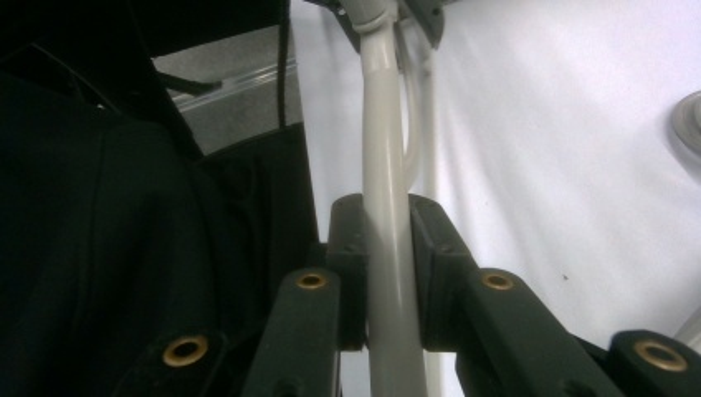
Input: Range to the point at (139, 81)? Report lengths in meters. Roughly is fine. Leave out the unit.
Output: 0.41
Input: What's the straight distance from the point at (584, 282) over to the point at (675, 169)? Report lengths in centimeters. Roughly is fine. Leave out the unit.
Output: 9
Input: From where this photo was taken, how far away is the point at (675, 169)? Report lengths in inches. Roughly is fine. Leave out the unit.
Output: 8
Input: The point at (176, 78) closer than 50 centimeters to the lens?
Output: Nope.
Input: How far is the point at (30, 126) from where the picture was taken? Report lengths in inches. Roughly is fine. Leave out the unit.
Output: 11
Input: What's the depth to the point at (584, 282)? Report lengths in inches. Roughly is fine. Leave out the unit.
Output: 7
